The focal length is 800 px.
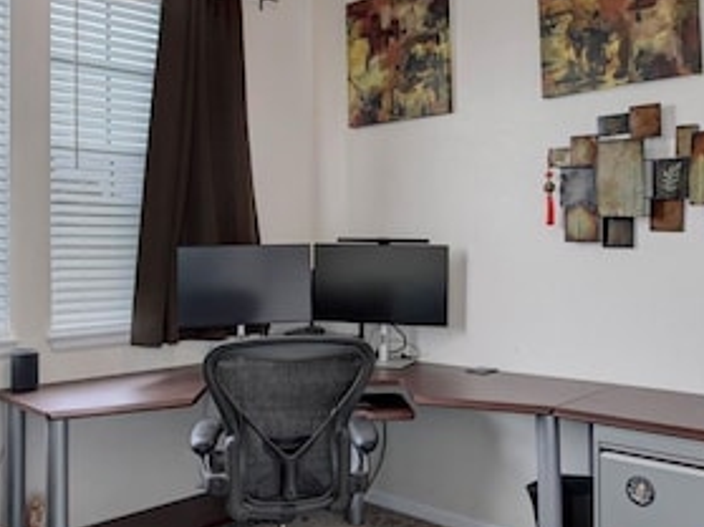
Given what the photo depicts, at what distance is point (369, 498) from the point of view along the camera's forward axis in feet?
13.6

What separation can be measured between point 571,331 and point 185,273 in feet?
5.31

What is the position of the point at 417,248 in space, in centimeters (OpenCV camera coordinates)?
(29, -7, 353)

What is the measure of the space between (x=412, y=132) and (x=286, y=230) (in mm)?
842

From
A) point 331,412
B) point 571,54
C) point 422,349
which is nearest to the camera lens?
point 331,412

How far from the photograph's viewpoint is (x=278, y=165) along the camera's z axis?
13.5ft

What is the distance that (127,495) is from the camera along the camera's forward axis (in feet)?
11.6

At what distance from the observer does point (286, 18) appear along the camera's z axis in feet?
13.7

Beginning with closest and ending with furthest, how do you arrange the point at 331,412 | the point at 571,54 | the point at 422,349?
1. the point at 331,412
2. the point at 571,54
3. the point at 422,349

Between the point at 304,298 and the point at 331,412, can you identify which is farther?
the point at 304,298

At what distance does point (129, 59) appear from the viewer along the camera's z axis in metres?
3.61

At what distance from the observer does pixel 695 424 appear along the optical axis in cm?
243

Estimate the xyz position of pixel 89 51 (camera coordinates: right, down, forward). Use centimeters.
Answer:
(-114, -92, 348)

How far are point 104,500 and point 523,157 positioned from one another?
2.33 metres

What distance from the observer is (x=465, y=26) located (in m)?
3.61

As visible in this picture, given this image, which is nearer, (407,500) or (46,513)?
(46,513)

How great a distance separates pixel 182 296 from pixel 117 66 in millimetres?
1079

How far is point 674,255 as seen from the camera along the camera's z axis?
2.95 metres

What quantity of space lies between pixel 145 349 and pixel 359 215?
1271 mm

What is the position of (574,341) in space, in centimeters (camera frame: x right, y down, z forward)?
(90, 32, 326)

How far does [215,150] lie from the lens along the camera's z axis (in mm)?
3762

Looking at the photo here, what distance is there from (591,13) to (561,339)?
4.28ft
